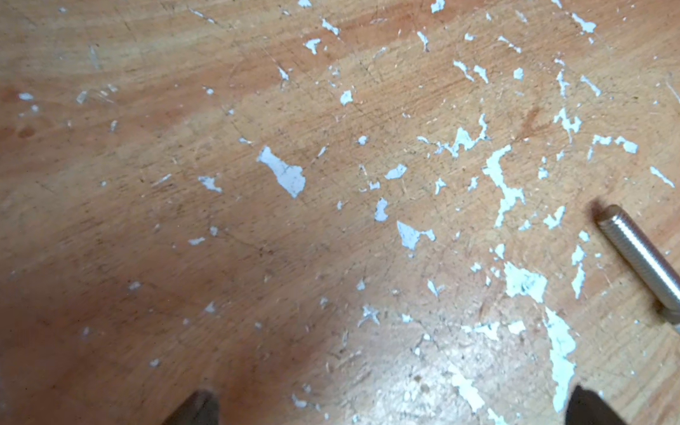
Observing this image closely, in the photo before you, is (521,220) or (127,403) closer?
(127,403)

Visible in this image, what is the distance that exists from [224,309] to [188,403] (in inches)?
2.15

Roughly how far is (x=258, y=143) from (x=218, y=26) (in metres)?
0.043

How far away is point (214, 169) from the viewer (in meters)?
0.151

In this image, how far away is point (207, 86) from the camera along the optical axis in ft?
0.499

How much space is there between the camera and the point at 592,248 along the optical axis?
0.637 feet

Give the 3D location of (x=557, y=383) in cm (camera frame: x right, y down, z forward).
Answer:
(9.4, 6.8, 18.1)

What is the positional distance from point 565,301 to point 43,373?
0.191m

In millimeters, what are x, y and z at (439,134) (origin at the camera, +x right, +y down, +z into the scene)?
(43, -31, 176)

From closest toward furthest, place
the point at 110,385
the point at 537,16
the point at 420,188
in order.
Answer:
1. the point at 110,385
2. the point at 420,188
3. the point at 537,16

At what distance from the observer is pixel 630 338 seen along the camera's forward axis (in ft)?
0.641

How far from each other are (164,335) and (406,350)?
0.270 feet

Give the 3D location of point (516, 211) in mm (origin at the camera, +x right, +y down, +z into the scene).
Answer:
(79, -1, 184)

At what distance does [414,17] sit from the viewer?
17.9 cm

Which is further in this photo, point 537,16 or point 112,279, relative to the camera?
point 537,16

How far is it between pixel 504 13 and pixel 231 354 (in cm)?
18.1

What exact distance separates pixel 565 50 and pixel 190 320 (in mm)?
204

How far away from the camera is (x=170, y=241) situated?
0.476ft

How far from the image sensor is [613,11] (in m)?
0.215

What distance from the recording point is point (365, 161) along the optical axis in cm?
16.6

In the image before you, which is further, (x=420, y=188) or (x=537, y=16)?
(x=537, y=16)

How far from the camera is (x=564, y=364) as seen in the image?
0.183m

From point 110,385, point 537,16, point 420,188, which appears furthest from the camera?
point 537,16
